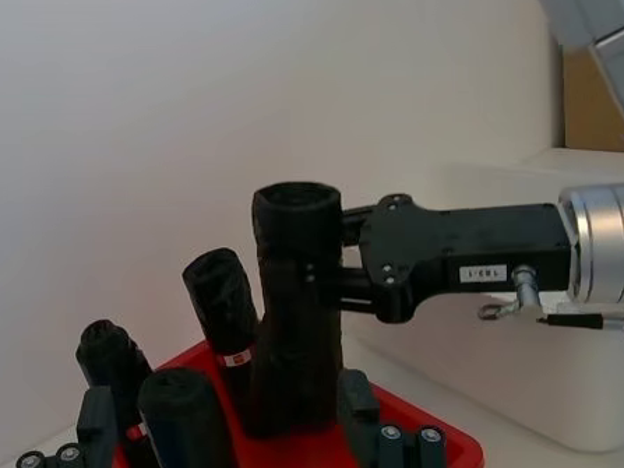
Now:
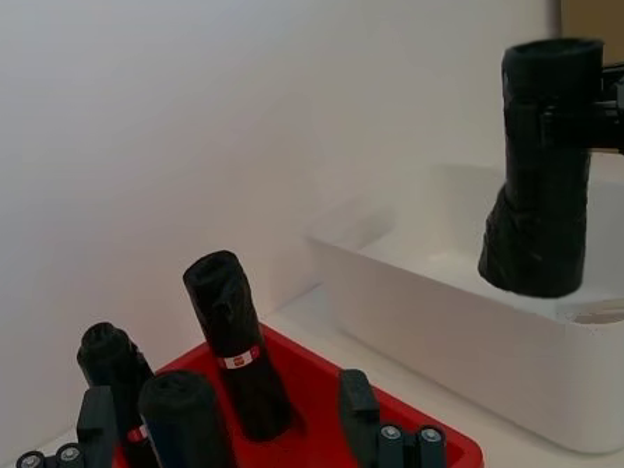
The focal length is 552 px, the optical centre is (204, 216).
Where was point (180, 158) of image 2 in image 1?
[180, 156]
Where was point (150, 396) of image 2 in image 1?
[149, 393]
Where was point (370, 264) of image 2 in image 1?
hidden
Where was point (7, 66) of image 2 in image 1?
[6, 63]
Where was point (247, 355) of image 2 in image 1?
[247, 353]
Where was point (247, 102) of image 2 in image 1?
[247, 100]
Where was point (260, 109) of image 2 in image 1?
[260, 107]
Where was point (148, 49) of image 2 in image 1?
[148, 46]
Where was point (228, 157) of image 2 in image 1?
[228, 154]
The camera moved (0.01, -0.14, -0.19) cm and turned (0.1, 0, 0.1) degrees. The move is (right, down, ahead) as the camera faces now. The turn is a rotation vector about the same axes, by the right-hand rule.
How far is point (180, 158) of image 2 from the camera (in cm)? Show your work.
Match in image 1: (180, 156)
Lens distortion: small
Without the rotation = (180, 156) rotated by (-0.1, 0, -0.1) degrees = (180, 157)
Disparity in y = 157 - 158 = -1 px, too small to triangulate
Estimated depth ≈ 54.7 cm
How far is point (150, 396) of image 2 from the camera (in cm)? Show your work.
Match in image 1: (149, 393)
Lens distortion: small
Without the rotation = (149, 393) rotated by (-0.1, 0, -0.1) degrees = (149, 394)
Disparity in y = 394 - 396 = -2 px, too small to triangulate
Estimated depth ≈ 28.3 cm
